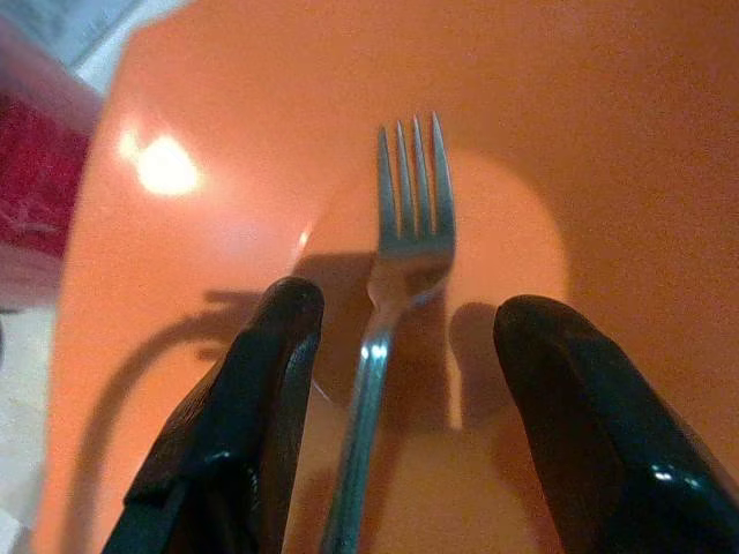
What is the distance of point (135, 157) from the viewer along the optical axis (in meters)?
0.147

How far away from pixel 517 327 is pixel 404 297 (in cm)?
4.7

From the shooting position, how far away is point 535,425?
0.285ft

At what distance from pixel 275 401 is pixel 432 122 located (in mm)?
98

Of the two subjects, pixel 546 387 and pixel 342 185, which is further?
pixel 342 185

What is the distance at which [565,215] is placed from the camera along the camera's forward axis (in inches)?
4.96

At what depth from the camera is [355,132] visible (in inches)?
5.62

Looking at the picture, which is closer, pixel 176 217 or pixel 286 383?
pixel 286 383

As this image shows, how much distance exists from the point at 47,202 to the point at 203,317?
0.081m

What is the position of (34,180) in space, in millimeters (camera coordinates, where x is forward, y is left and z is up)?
(159, 115, 33)

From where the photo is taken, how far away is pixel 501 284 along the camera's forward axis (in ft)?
0.417

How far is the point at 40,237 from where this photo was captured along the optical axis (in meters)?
0.165

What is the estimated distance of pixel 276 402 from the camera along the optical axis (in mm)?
66

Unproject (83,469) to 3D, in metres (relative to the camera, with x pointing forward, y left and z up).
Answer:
(0.117, 0.073, -0.048)

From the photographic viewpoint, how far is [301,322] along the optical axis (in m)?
0.084

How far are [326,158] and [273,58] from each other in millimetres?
33

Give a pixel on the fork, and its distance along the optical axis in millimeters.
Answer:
[409,232], 137 millimeters

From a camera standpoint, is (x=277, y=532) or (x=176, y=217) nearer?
(x=277, y=532)
